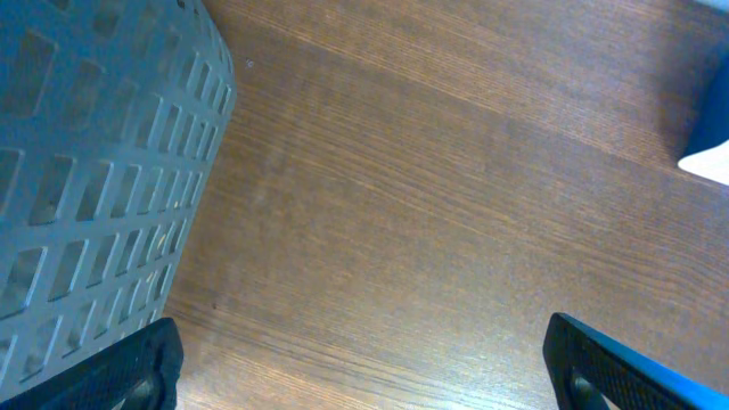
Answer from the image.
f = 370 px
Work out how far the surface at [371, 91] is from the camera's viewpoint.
327 millimeters.

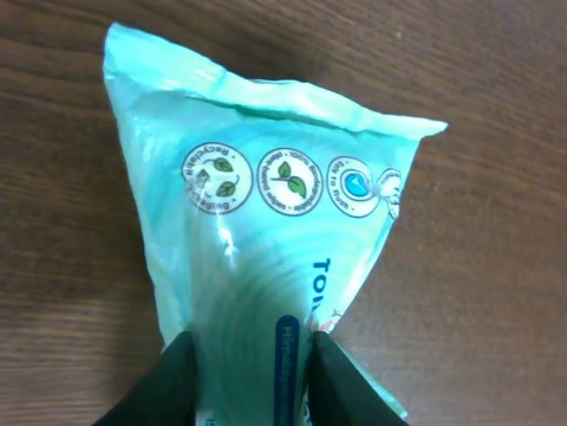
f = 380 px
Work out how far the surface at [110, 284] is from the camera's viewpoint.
108 millimeters.

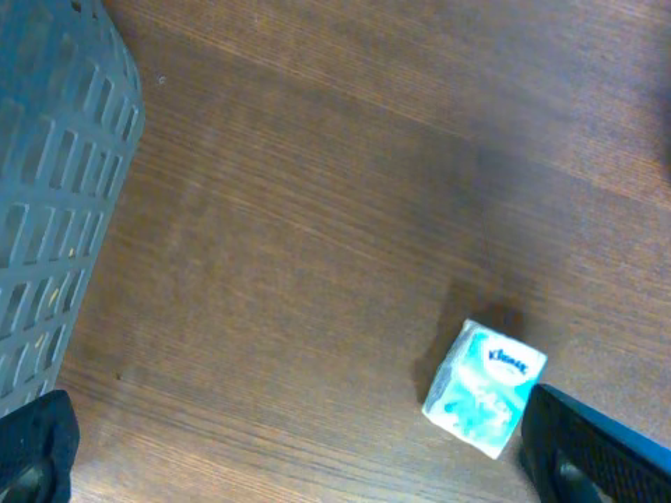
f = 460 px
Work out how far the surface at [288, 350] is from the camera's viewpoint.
326 millimeters.

